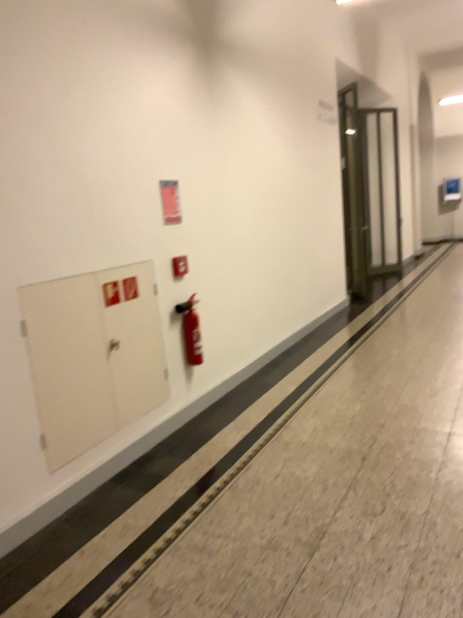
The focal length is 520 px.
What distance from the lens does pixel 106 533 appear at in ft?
8.10

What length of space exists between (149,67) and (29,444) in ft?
8.04

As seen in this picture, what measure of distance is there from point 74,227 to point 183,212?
1099 mm

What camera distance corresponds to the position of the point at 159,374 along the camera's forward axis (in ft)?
11.7

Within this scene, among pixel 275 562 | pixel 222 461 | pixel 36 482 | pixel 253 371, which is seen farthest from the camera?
pixel 253 371

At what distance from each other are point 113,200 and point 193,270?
982 mm

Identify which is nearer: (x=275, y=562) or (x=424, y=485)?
(x=275, y=562)

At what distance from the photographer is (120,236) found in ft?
10.6

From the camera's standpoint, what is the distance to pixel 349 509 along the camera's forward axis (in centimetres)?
248

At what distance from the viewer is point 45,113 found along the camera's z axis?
268cm

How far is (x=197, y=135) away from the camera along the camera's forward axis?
13.1ft

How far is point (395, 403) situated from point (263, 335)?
1.56 m

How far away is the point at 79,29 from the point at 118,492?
8.41 ft

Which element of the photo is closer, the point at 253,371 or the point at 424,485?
the point at 424,485

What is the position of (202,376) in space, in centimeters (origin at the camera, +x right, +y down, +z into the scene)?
(-22, 58, 407)

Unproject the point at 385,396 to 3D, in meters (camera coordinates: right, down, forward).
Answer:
(1.15, 0.69, 3.84)

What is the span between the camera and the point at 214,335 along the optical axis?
14.0 feet

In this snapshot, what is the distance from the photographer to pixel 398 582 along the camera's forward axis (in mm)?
2000

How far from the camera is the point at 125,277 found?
3248mm

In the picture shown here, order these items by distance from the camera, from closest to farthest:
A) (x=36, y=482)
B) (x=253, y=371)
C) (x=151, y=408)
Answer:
(x=36, y=482) → (x=151, y=408) → (x=253, y=371)

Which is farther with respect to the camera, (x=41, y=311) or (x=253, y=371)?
(x=253, y=371)

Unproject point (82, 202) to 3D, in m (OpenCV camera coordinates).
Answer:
(-0.84, -0.56, 2.93)

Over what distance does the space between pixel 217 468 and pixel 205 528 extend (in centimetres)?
57
